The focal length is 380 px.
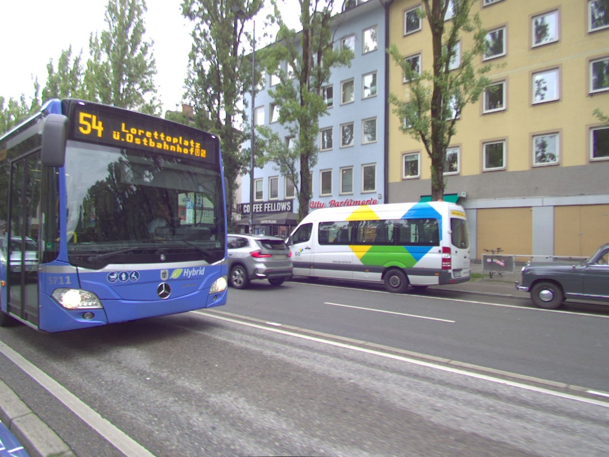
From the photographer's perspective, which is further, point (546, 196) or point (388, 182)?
point (388, 182)

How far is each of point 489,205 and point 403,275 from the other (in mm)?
11668

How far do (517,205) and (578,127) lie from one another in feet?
13.5

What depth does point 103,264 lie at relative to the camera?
4.52m

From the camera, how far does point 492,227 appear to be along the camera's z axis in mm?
19975

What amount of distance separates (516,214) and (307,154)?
10.8 meters

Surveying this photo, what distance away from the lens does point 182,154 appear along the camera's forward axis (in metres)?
5.68

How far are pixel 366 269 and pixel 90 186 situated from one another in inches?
302

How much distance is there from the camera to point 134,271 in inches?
187

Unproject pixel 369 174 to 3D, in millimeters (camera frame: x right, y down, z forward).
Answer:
(4850, -3905, 28730)

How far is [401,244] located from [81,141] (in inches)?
338

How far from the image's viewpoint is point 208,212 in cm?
618

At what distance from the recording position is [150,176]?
5.36 meters

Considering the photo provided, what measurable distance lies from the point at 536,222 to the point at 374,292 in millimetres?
12029

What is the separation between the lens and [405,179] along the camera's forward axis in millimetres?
23086

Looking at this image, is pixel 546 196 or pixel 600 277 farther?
pixel 546 196

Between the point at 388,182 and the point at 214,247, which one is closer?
the point at 214,247

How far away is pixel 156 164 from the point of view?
17.5 ft

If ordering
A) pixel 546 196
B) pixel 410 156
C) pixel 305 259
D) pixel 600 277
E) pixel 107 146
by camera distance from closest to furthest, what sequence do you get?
pixel 107 146 < pixel 600 277 < pixel 305 259 < pixel 546 196 < pixel 410 156

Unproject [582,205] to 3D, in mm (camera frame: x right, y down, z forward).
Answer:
(12439, -992, 17674)

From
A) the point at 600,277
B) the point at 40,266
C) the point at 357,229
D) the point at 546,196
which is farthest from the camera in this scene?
the point at 546,196

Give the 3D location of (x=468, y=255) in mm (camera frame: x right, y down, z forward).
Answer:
(4633, 751, 10994)

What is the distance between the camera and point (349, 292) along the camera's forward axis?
11.4m
